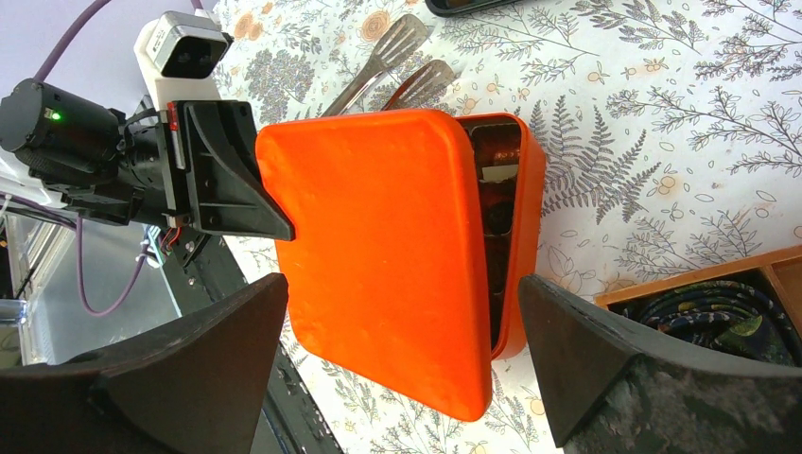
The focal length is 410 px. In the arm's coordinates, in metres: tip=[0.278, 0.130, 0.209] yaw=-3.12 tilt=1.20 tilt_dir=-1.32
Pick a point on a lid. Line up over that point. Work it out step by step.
Lid: pixel (369, 175)
Spot straight below the gripper: (478, 298)
Offset right in the picture ~ -0.051 m
Offset up in the picture ~ 0.069 m
Picture right, in the arm's axes = (cos(yaw), sin(yaw)) = (cos(-3.12), sin(-3.12)) = (-1.000, -0.022)
Picture up, in the arm's axes = (-sin(yaw), cos(yaw)) = (0.022, -1.000)
Move = offset right * picture right + offset up * picture up = -0.051 * (-1.000, -0.022) + 0.069 * (0.022, -1.000) = (0.053, -0.068) m
Goal = tip + move = (0.278, 0.130) + (0.053, -0.068) = (0.331, 0.062) m
Length of the move = sqrt(0.053**2 + (-0.068)**2) = 0.086 m
Lined up already (within 0.02 m)? 0.086 >= 0.02, so no
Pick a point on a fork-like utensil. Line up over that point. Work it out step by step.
Fork-like utensil: pixel (402, 40)
Spot straight below the gripper: (478, 298)
Offset right in the picture ~ -0.123 m
Offset up in the picture ~ 0.302 m
Picture right, in the arm's axes = (cos(yaw), sin(yaw)) = (cos(-3.12), sin(-3.12)) = (-1.000, -0.022)
Picture up, in the arm's axes = (-sin(yaw), cos(yaw)) = (0.022, -1.000)
Move = offset right * picture right + offset up * picture up = -0.123 * (-1.000, -0.022) + 0.302 * (0.022, -1.000) = (0.130, -0.299) m
Goal = tip + move = (0.278, 0.130) + (0.130, -0.299) = (0.408, -0.169) m
Length of the move = sqrt(0.130**2 + (-0.299)**2) = 0.326 m
Lined up already (within 0.02 m)? 0.326 >= 0.02, so no
